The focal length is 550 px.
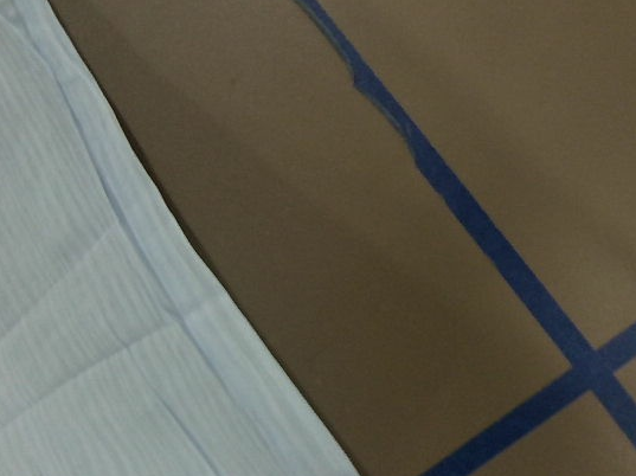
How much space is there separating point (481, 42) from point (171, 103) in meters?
0.13

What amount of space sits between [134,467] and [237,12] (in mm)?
190

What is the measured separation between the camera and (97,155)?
0.23 m

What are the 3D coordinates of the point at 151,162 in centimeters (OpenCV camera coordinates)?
(-7.0, -3.2, 22.9)

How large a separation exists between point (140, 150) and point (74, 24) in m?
0.07

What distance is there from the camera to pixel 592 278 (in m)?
0.20

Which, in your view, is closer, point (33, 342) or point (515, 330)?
point (515, 330)

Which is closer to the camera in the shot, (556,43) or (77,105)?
(556,43)

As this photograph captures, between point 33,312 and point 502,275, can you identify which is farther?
point 33,312

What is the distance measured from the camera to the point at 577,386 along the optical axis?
0.660 ft

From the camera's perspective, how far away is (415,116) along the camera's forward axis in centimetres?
21.5

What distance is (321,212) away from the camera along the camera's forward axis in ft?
0.71

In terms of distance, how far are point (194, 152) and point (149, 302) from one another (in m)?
0.06

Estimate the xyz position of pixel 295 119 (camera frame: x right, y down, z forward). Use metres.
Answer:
(-0.009, -0.048, 0.221)

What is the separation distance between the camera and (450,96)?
0.21 m

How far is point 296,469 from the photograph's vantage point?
0.21 meters

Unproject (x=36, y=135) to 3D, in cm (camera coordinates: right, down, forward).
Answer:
(-12.1, -4.4, 23.4)

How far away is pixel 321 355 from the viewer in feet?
0.70

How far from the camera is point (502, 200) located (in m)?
0.21

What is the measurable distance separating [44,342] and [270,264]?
0.10 metres

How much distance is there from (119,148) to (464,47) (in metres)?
0.15
